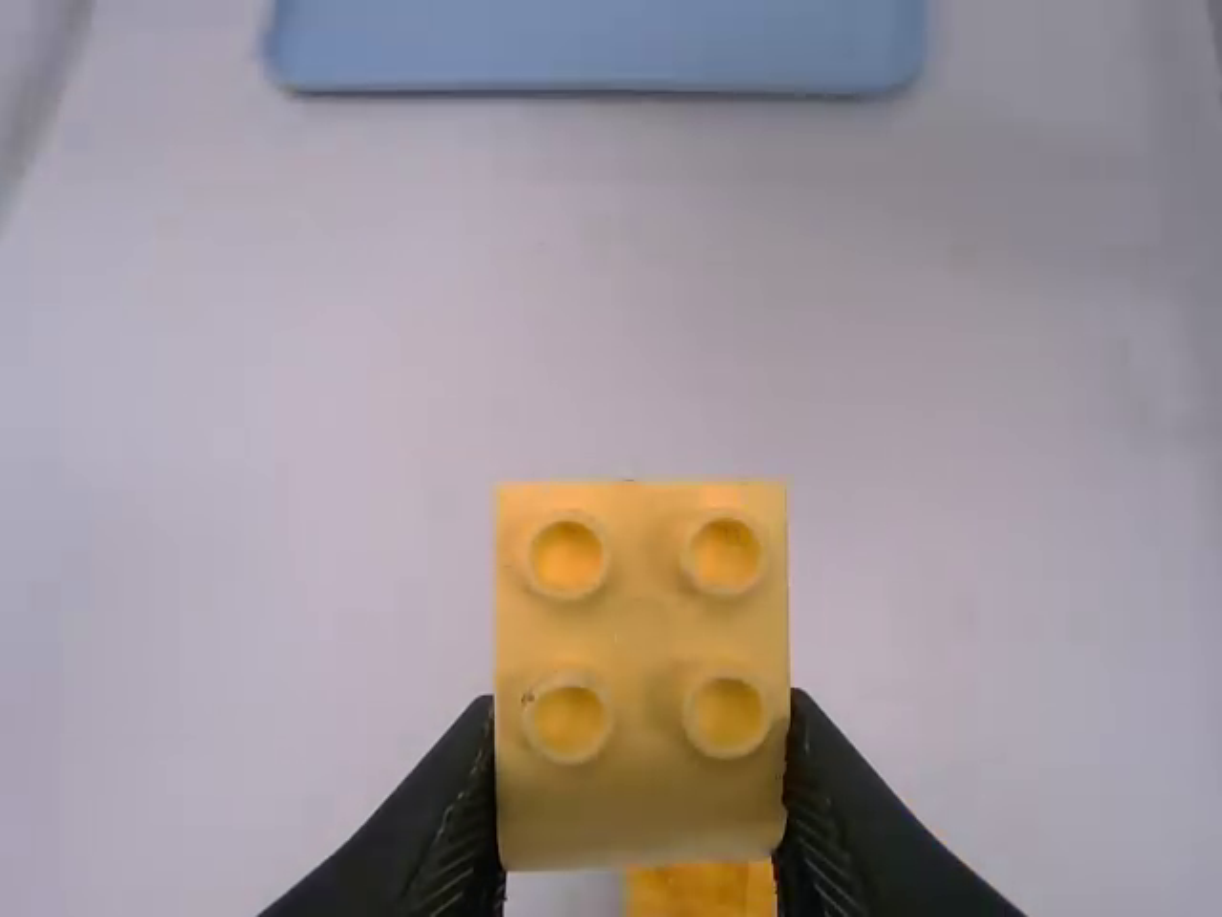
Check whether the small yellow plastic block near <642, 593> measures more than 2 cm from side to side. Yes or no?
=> yes
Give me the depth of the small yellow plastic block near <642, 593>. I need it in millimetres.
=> 81 mm
